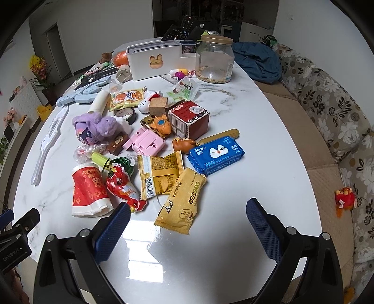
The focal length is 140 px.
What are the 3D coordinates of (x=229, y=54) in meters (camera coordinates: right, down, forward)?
(0.118, -0.307, 0.310)

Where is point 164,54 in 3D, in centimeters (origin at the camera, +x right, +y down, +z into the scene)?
(-7.3, -33.1, 34.2)

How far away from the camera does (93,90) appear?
0.346m

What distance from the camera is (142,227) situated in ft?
0.589

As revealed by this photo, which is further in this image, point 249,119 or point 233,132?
point 249,119

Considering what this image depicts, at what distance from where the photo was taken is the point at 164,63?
37.0 centimetres

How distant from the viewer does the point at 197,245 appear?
0.554 feet

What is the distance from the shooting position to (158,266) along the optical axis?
0.498 feet

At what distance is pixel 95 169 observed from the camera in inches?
7.42

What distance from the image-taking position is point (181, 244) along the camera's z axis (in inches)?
6.68

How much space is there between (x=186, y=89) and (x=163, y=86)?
3.30 inches

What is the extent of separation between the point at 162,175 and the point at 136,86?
32.8 cm

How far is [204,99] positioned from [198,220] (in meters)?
0.276

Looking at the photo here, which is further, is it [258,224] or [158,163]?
[158,163]

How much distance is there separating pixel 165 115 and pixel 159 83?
197 millimetres

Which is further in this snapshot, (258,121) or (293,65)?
(293,65)

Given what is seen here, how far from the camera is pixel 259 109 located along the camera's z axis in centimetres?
32.0
